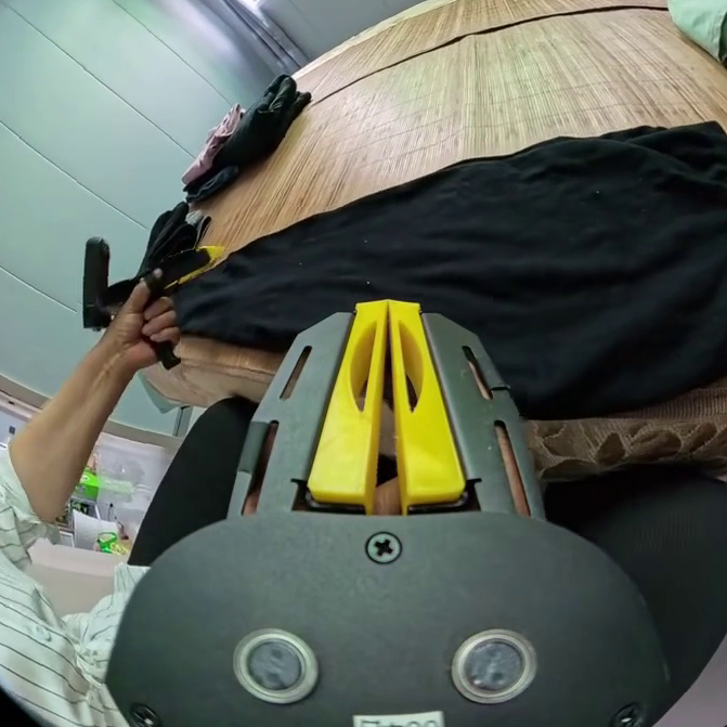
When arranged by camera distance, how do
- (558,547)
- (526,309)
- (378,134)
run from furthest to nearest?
1. (378,134)
2. (526,309)
3. (558,547)

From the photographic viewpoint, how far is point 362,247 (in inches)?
13.52

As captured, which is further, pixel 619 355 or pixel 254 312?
pixel 254 312

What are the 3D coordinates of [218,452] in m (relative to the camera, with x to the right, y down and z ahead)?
(-0.207, 0.130, 0.401)

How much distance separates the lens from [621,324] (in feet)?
0.510

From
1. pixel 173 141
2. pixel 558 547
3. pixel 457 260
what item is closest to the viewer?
pixel 558 547

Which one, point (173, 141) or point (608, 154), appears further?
point (173, 141)

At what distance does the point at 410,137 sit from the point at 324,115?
45.9 cm

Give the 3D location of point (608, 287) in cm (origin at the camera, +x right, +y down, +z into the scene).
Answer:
(17.8, -5.0, 17.0)

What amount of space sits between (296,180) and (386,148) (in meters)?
0.242

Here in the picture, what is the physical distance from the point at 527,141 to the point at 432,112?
0.724 ft

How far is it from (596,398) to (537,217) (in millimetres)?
166

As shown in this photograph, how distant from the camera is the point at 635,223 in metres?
0.162

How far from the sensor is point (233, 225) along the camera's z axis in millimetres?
696

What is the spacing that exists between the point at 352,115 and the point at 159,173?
1715 millimetres

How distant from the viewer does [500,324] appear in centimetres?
21.3

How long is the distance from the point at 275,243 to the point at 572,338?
0.466 metres

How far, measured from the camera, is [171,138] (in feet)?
4.750

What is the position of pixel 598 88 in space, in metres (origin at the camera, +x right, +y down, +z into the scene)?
(0.321, -0.367, 0.215)

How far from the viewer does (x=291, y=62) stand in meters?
1.696

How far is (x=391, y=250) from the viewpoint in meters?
0.311

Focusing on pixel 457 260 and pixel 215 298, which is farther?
pixel 215 298

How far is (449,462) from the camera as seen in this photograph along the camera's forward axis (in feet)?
0.223
